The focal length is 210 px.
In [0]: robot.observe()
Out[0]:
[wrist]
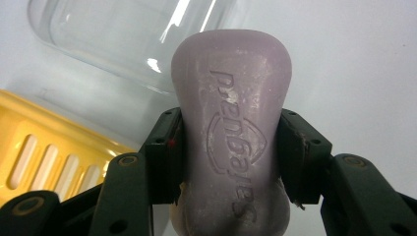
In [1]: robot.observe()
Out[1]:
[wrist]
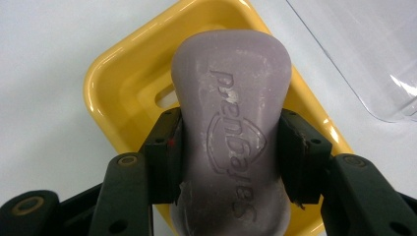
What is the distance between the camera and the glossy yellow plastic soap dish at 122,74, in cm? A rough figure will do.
The camera is separated from the glossy yellow plastic soap dish at 122,74 by 11 centimeters.
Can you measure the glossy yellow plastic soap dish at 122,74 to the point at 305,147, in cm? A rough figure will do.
Taking depth into account, the glossy yellow plastic soap dish at 122,74 and the point at 305,147 are 9 centimeters apart.
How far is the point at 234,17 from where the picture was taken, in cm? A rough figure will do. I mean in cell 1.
The camera is separated from the point at 234,17 by 11 centimeters.
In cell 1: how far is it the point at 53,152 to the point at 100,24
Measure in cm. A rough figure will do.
The segment joining the point at 53,152 and the point at 100,24 has a length of 9 centimeters.
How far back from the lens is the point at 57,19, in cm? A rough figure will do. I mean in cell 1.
In camera coordinates, the point at 57,19 has a depth of 13 centimeters.
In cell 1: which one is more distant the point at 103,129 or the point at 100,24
Of the point at 103,129 and the point at 100,24, the more distant from the viewpoint is the point at 100,24.
